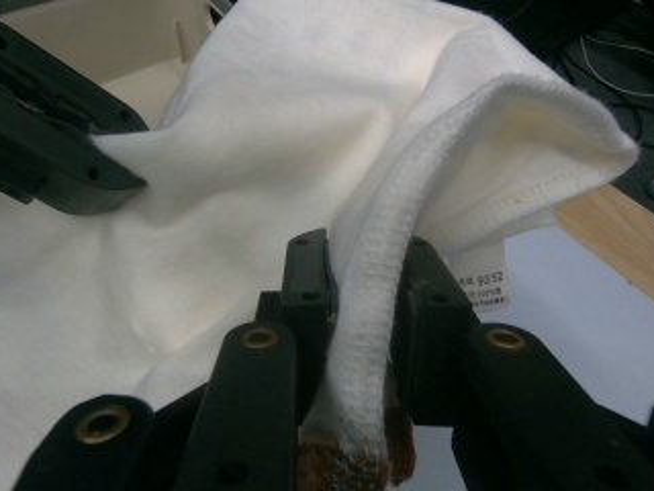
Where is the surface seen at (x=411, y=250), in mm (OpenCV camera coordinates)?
(18, 1, 94)

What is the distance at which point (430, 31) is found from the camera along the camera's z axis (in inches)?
4.89

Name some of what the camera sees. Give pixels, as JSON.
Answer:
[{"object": "small label", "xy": [481, 287]}]

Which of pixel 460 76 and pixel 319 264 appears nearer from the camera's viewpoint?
pixel 319 264

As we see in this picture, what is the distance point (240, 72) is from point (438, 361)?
3.83 inches

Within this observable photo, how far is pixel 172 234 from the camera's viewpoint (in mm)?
97

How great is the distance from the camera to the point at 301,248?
3.59 inches

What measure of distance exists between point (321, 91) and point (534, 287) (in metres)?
0.249

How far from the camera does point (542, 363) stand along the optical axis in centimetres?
6.4

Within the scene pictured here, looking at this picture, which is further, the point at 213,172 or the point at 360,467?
the point at 213,172

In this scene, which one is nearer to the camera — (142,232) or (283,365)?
(283,365)

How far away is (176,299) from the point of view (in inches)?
3.75

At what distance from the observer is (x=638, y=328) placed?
0.294 metres

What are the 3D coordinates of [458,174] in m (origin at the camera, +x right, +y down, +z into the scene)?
(0.029, -0.016, 0.099)

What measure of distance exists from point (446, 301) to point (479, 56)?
0.237ft

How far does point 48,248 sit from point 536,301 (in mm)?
289

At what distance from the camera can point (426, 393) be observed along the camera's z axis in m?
0.076

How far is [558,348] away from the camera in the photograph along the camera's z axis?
0.283 meters
